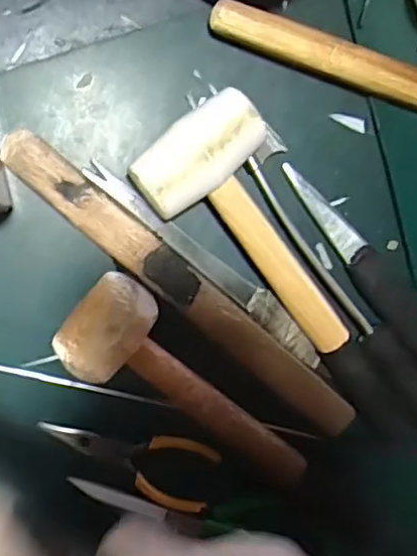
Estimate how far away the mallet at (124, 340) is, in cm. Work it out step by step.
Edges: (93, 285), (295, 487)
Real size across the line of sight ≈ 17.7 cm
Size in pixels = √((295 - 93)² + (487 - 285)²) = 286 px
Focal length ≈ 620 px
Distance from the camera = focal length × real size / size in pixels = 620 × 17.7 / 286 = 38.4 cm
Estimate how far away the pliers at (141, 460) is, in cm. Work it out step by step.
Edges: (40, 427), (221, 457)
Real size across the line of sight ≈ 12.0 cm
Size in pixels = √((221 - 40)² + (457 - 427)²) = 183 px
Distance from the camera = focal length × real size / size in pixels = 620 × 12.0 / 183 = 40.7 cm
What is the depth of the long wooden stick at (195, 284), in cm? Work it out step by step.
Edges: (6, 139), (348, 424)
Real size across the line of sight ≈ 28.1 cm
Size in pixels = √((348 - 6)² + (424 - 139)²) = 445 px
Distance from the camera = focal length × real size / size in pixels = 620 × 28.1 / 445 = 39.2 cm
